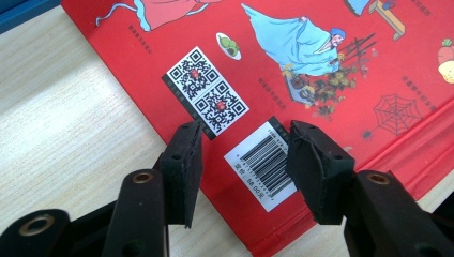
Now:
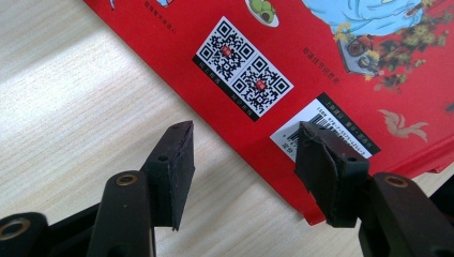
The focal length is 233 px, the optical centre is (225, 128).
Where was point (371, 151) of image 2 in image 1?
hidden
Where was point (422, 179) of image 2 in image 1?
hidden
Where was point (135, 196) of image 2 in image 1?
on the gripper
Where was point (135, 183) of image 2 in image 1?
on the gripper
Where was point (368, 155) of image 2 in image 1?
hidden
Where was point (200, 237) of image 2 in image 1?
out of view
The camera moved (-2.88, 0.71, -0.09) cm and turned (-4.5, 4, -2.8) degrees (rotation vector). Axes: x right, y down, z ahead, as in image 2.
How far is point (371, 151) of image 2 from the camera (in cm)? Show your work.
Match in image 1: hidden, so can't triangulate
Depth ≈ 8.9 cm
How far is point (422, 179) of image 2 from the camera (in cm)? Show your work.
Match in image 1: hidden, so can't triangulate
Depth ≈ 14.0 cm
